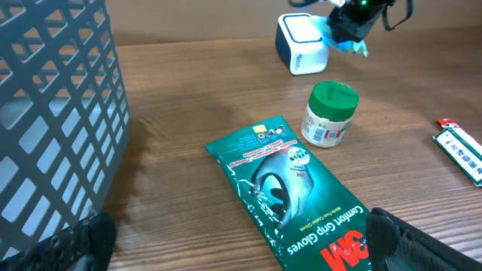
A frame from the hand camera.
The tool-frame vertical offset from the gripper line to the grey basket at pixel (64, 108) comes out to 7 mm up.
Compared with the fingertips, the grey basket sits off to the side by 141 mm to the left.
The grey basket lies ahead of the gripper tips, along the gripper axis, by 112 mm.
